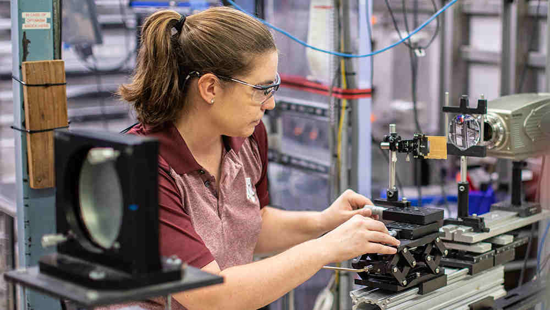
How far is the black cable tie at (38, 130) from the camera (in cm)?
184.3
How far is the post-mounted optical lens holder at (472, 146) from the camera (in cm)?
173.2
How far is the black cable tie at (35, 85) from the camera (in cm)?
183.1
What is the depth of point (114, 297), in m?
0.991
